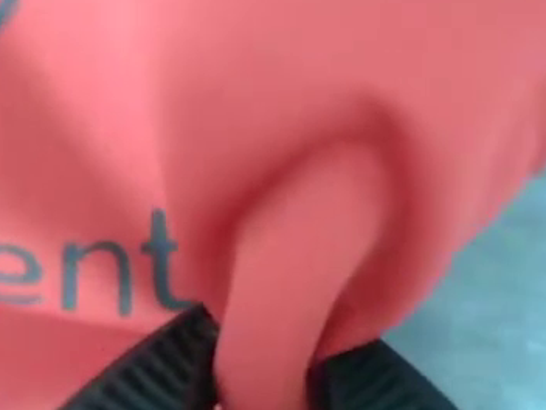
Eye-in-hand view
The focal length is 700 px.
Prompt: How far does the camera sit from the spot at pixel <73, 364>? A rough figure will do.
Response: 15 centimetres.

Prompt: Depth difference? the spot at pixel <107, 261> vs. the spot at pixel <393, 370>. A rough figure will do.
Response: 3 centimetres.

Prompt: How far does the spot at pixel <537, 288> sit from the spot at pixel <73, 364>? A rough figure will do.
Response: 10 centimetres.

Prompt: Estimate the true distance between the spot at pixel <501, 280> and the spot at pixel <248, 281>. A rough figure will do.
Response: 6 centimetres.

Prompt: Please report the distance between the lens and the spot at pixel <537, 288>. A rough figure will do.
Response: 15 centimetres.

